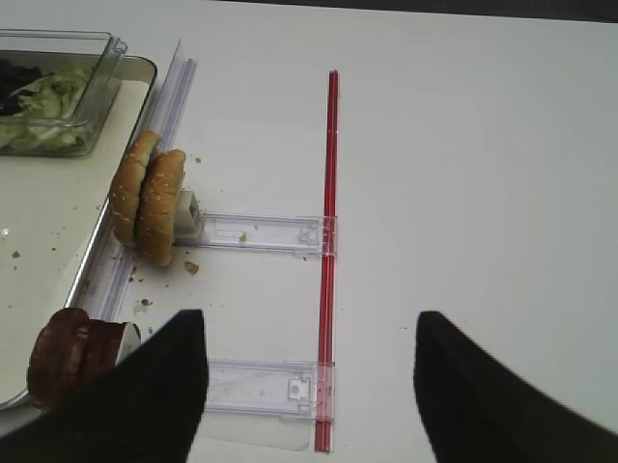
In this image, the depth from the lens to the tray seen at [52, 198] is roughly 16.4 inches.
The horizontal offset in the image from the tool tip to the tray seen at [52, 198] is 8.9 inches left.
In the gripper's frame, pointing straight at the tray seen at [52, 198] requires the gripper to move down.
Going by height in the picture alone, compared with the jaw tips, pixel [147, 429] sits lower.
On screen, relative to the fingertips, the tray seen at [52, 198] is higher.
